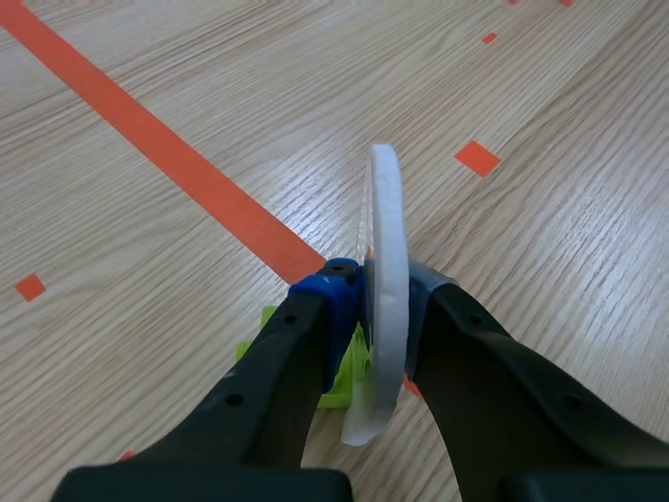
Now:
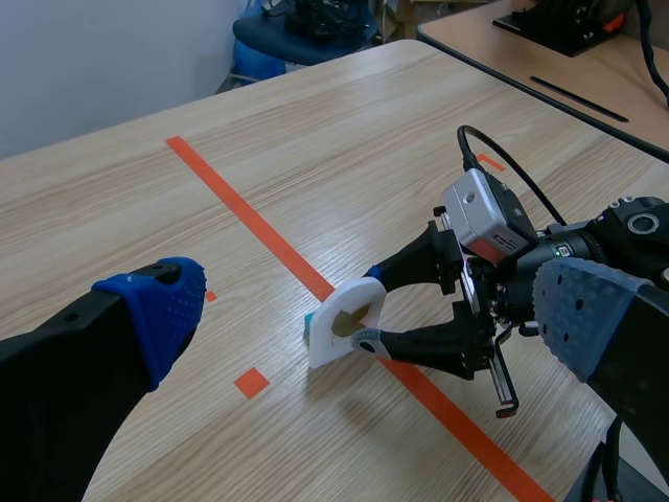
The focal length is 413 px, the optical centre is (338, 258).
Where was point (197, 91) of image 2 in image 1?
out of view
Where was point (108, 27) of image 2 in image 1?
out of view
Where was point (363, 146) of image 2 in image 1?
out of view
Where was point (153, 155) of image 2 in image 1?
out of view
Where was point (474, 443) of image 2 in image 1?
out of view
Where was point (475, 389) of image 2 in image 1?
hidden
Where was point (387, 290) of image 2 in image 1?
moved
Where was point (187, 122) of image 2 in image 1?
out of view
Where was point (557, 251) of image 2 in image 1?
out of view
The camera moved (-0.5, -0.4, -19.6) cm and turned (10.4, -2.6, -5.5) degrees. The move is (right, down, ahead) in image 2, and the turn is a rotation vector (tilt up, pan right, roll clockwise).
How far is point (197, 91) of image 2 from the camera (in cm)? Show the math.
Match in image 1: out of view, so can't triangulate
Estimated depth: about 155.8 cm
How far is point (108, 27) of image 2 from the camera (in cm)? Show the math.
Match in image 1: out of view, so can't triangulate
Estimated depth: about 112.3 cm
